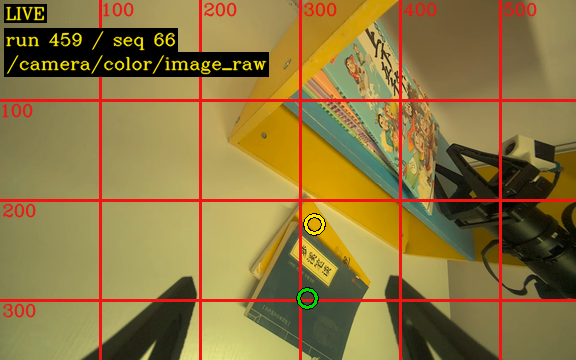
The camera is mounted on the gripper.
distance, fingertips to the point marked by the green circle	24.3 centimetres
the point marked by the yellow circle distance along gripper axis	21.1 centimetres
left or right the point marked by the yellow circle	right
